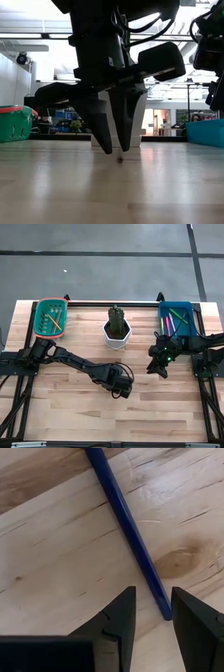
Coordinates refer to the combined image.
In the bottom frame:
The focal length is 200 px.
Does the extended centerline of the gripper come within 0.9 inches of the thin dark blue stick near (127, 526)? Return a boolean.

false

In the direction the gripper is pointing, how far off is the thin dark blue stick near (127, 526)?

0.3 inches

